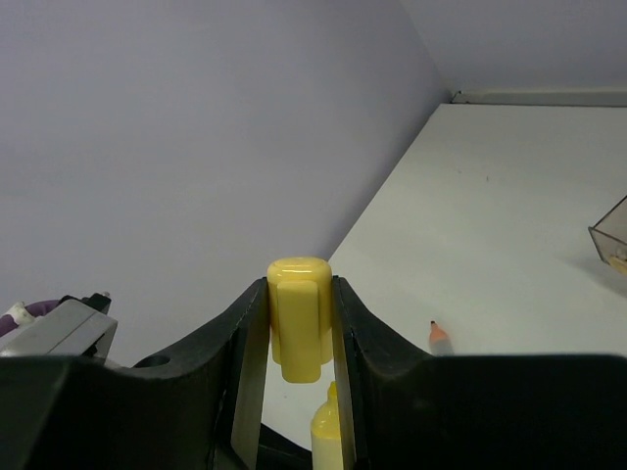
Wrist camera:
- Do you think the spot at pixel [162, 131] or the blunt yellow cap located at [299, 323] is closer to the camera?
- the blunt yellow cap located at [299, 323]
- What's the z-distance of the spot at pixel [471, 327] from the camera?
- 450 millimeters
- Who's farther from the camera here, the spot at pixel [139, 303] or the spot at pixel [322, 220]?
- the spot at pixel [322, 220]
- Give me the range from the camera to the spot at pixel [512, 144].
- 558 millimeters
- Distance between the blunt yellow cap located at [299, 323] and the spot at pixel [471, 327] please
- 372 millimeters
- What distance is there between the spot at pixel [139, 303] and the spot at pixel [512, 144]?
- 587 millimeters
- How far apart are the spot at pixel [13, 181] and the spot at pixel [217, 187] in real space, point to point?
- 239 millimeters
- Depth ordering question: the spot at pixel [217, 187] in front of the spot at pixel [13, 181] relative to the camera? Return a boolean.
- false
